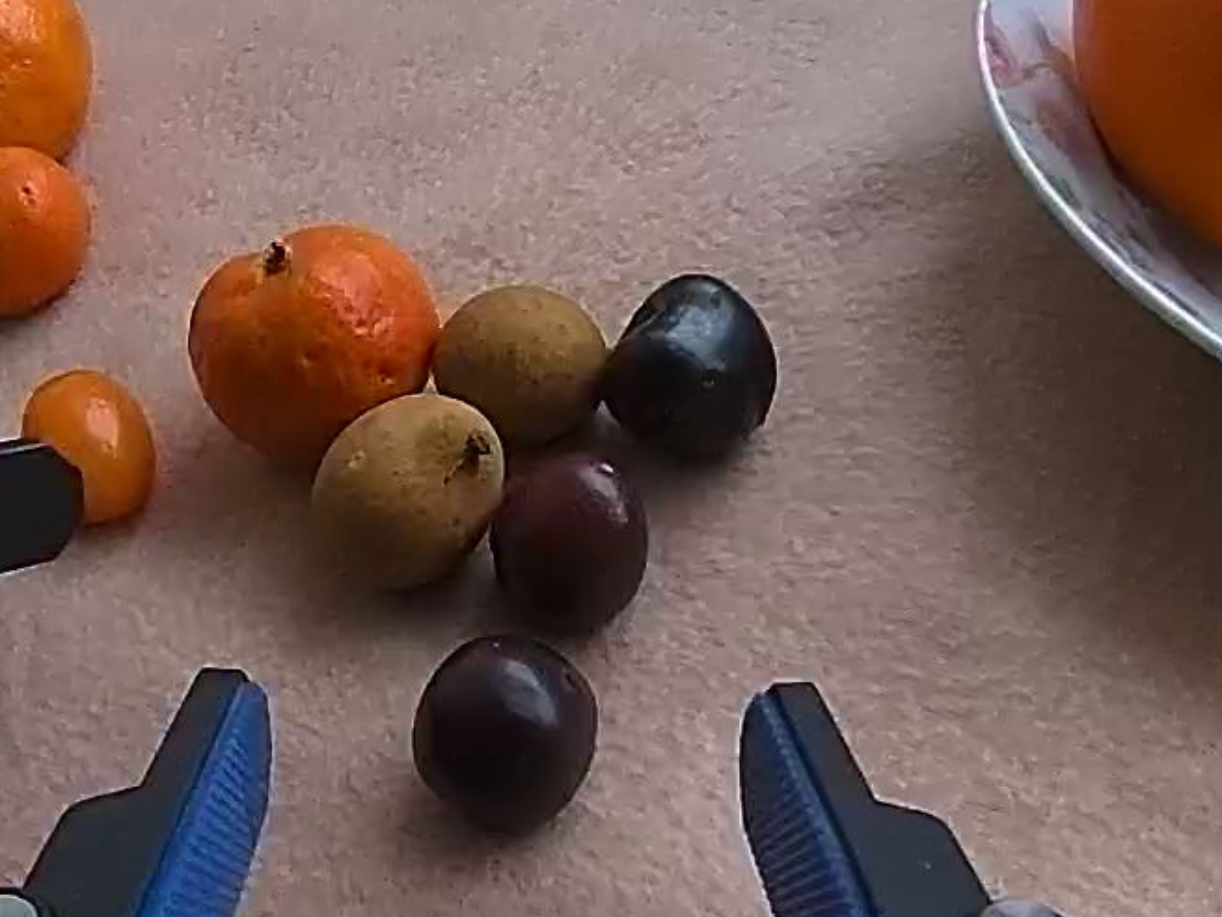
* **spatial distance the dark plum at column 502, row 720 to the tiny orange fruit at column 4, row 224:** 15.4 centimeters
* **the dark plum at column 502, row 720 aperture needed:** 2.3 centimeters
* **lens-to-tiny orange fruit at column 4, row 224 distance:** 22.1 centimeters
